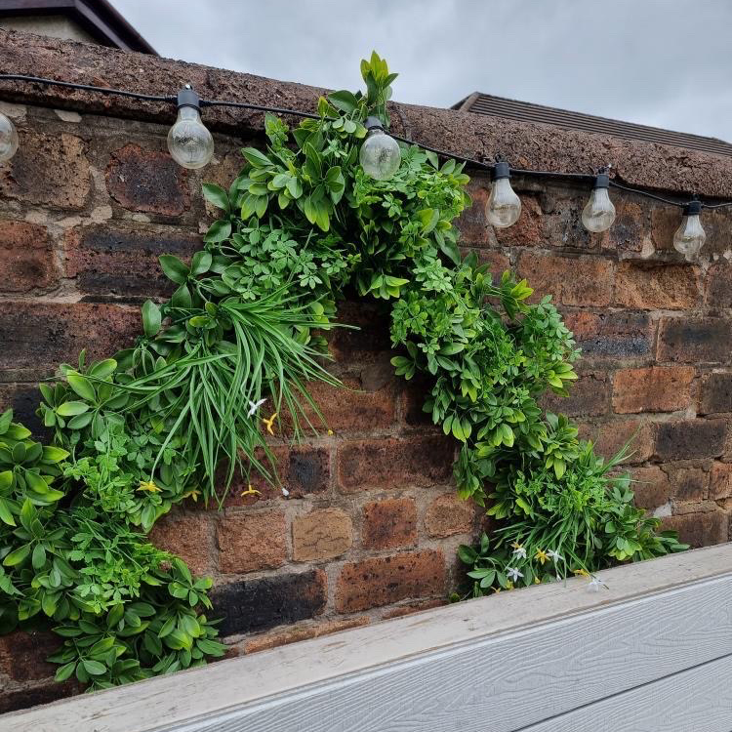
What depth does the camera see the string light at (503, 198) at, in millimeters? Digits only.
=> 1302
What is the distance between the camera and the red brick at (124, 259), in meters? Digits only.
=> 1.192
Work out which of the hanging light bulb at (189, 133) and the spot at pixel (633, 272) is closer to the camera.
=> hanging light bulb at (189, 133)
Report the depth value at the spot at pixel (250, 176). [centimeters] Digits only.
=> 118.4
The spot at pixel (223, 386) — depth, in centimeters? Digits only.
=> 116.6
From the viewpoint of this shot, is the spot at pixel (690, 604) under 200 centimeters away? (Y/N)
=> Y
